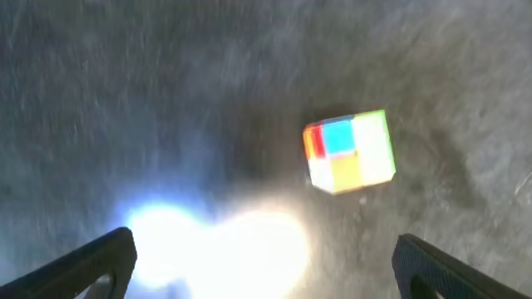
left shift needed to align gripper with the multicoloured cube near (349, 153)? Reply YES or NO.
NO
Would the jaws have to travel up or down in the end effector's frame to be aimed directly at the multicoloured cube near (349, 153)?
down
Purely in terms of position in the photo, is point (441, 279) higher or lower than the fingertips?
lower
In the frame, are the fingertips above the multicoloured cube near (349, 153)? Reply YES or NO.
NO
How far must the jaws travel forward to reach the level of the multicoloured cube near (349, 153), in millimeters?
about 107 mm
